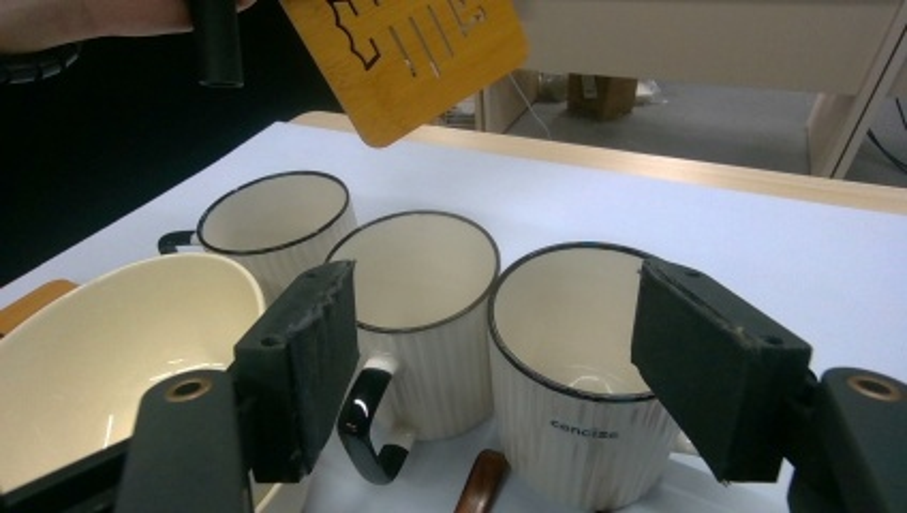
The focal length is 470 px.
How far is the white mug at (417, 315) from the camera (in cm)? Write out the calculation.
Actual size ≈ 12.0 cm
Edge pixels: (412, 212), (423, 438)
Apparent size = √((423 - 412)² + (438 - 212)²) = 226 px
Depth = focal length × actual size / apparent size = 470 × 12.0 / 226 = 25.0 cm
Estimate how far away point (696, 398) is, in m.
0.078
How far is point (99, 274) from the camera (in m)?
0.404
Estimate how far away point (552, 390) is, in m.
0.163
